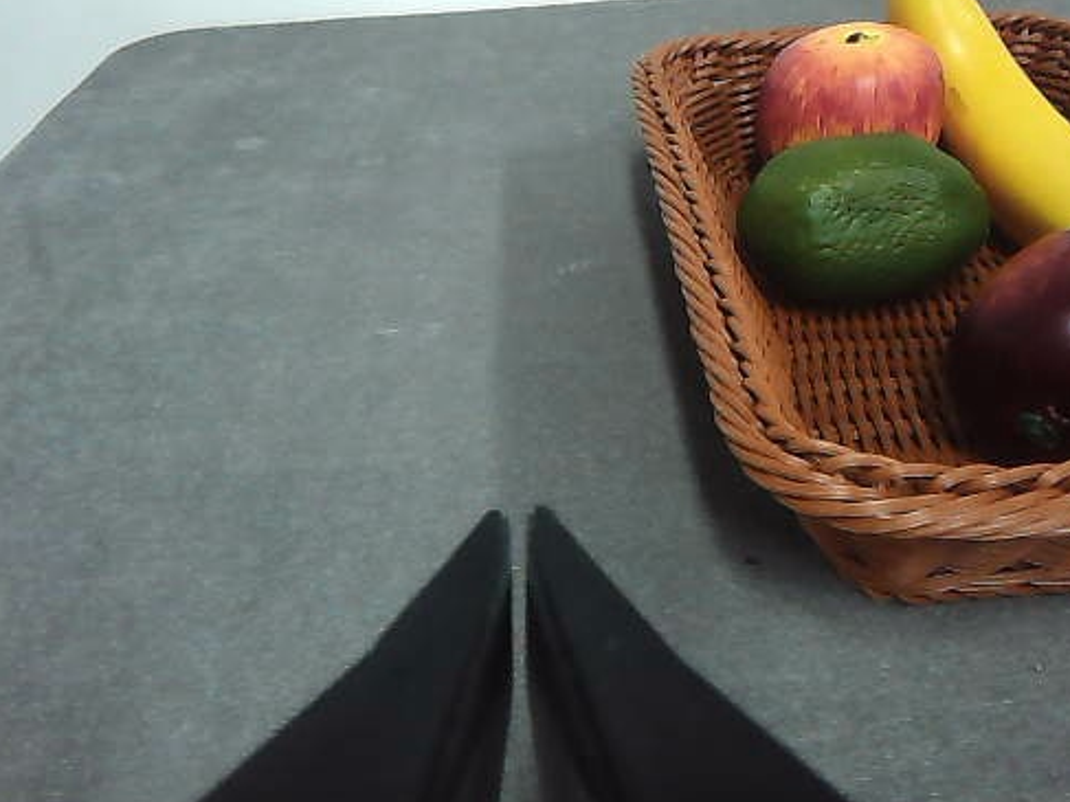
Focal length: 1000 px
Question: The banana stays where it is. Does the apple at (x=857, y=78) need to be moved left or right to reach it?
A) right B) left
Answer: A

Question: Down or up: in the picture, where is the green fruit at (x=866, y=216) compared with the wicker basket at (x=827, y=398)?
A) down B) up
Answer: B

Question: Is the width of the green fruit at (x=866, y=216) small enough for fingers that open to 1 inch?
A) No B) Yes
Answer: A

